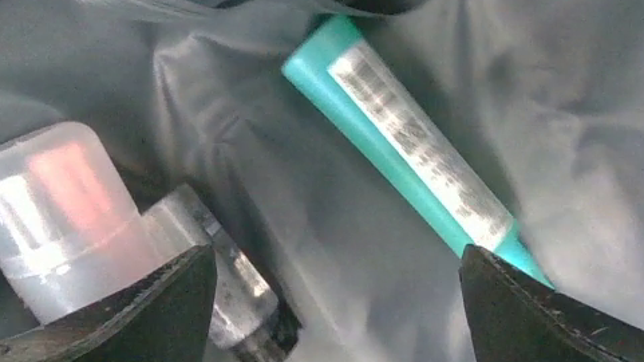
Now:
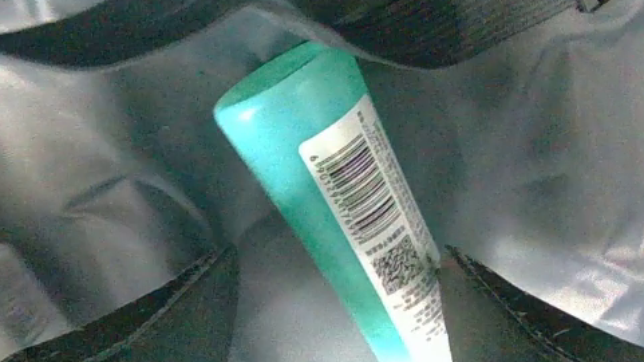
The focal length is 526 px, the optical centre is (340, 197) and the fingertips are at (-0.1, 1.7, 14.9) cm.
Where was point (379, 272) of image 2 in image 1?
[399, 141]
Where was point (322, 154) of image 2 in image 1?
[342, 72]
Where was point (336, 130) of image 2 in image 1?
[347, 58]
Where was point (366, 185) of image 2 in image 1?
[373, 86]
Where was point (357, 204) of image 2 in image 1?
[371, 98]
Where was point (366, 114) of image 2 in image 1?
[363, 47]
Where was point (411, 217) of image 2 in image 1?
[411, 106]
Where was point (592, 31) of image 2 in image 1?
out of view
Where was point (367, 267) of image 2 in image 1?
[389, 138]
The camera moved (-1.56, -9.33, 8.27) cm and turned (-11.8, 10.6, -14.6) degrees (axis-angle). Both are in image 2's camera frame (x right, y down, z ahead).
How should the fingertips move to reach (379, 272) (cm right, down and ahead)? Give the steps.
Same point in image 1: (399, 141)
Lens distortion: small
With the camera's turn undone = (399, 141) rotated by (11.8, -10.6, 14.6) degrees = (329, 34)
Parallax in y = 34 - 272 = -238 px
Pixels from centre = 34 - 197 = -163 px
Depth = (focal length * move down - pixels from centre * move ahead) / parallax = (526 * (-9.33) - (-163) * 8.27) / (-238) = (-4907.58 - (-1348.01)) / (-238) = -3559.57 / (-238) = 15.0 cm
Right of the camera = (x - centre x) * depth / focal length = (379 - 340) * 15.0 / 526 = 1.1 cm
Down from the camera = (y - centre y) * depth / focal length = (272 - 197) * 15.0 / 526 = 2.1 cm
From the fingertips = (right, down, depth) - fingertips = (1.1, 2.1, 15.0) - (-0.1, 1.7, 14.9) = (1.2, 0.4, 0.1) cm
Would closing now pinch that exact spot? yes
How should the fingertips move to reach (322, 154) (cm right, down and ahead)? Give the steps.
Same point in image 1: (342, 72)
Lens distortion: small
With the camera's turn undone = (342, 72) rotated by (11.8, -10.6, 14.6) degrees = (290, -59)
Parallax in y = -59 - 154 = -213 px
Pixels from centre = -59 - 197 = -256 px
Depth = (focal length * move down - pixels from centre * move ahead) / parallax = (526 * (-9.33) - (-256) * 8.27) / (-213) = (-4907.58 - (-2117.12)) / (-213) = -2790.46 / (-213) = 13.1 cm
Right of the camera = (x - centre x) * depth / focal length = (322 - 340) * 13.1 / 526 = -0.4 cm
Down from the camera = (y - centre y) * depth / focal length = (154 - 197) * 13.1 / 526 = -1.1 cm
From the fingertips = (right, down, depth) - fingertips = (-0.4, -1.1, 13.1) - (-0.1, 1.7, 14.9) = (-0.3, -2.8, -1.8) cm
Would closing now pinch that exact spot? no
